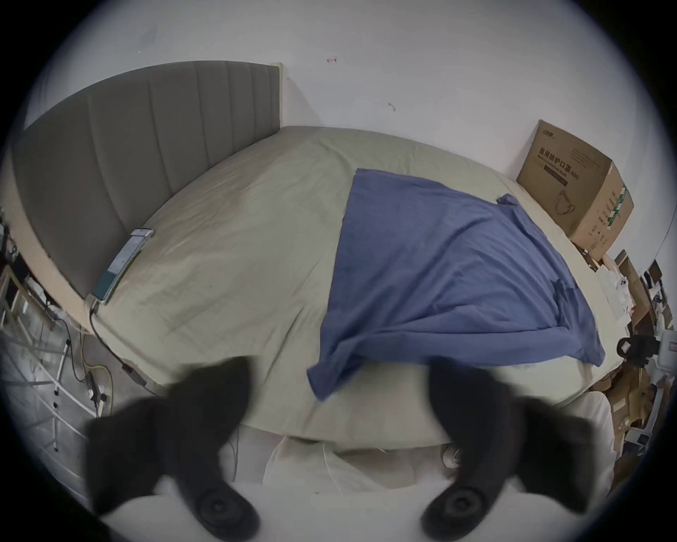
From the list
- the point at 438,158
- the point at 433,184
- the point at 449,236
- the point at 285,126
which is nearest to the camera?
the point at 449,236

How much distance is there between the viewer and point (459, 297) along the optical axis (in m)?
0.20

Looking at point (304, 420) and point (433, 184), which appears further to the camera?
point (433, 184)

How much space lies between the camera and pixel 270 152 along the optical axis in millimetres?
538

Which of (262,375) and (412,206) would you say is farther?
(412,206)

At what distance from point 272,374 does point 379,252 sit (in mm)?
198

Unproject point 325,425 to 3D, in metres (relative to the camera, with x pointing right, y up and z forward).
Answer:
(-0.012, -0.143, 0.151)

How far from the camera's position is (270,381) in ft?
0.50

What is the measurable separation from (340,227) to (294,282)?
12.2cm

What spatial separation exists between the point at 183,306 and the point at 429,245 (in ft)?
1.12

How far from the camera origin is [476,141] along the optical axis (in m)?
0.80

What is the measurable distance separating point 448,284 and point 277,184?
1.210 ft

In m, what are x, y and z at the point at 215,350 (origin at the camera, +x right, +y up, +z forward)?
(-0.119, -0.076, 0.161)

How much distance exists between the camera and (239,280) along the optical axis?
220 mm

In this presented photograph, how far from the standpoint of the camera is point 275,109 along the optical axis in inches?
28.81

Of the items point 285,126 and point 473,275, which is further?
point 285,126

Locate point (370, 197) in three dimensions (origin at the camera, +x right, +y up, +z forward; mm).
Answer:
(62, 145, 370)

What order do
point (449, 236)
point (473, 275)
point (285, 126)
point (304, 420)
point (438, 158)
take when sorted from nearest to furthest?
point (304, 420) → point (473, 275) → point (449, 236) → point (438, 158) → point (285, 126)

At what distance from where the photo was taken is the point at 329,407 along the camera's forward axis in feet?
0.53

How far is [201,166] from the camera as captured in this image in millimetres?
431

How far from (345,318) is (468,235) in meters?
0.28

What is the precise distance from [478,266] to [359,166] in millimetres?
392

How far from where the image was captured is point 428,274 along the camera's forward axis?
0.23m
